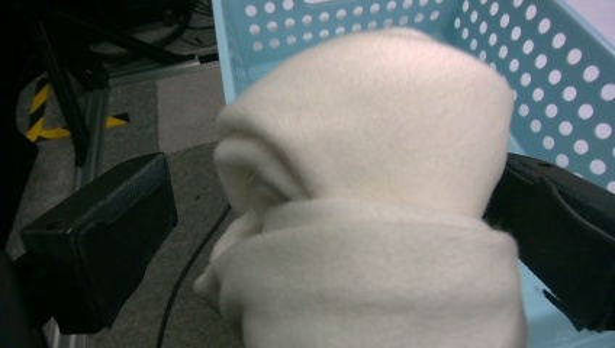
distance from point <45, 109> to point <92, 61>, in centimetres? 25.4 cm.
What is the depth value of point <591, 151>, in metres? 0.190 m.
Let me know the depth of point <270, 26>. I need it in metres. 0.261 m.
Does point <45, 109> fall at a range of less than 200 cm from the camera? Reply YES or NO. YES.
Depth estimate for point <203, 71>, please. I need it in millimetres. 1324 mm.
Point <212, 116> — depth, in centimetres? 119.9 cm.
